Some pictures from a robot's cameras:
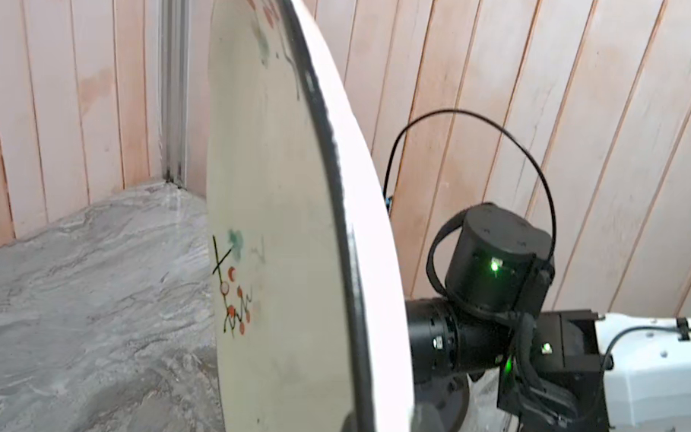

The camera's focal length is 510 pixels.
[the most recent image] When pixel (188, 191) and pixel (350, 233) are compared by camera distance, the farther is pixel (188, 191).
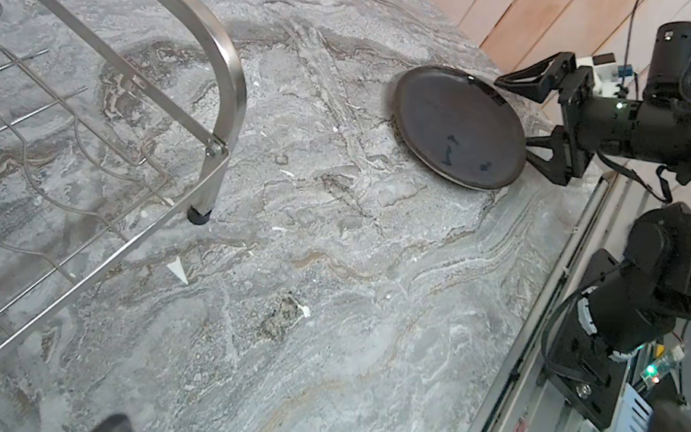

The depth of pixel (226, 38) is 288 mm.
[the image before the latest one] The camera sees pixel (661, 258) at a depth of 662 mm.
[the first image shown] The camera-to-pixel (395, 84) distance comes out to 757 mm.
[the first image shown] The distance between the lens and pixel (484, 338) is 399 mm.
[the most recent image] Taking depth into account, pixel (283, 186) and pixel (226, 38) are 171 mm apart.
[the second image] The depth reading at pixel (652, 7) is 629 mm.
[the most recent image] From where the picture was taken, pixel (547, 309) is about 503 mm away.
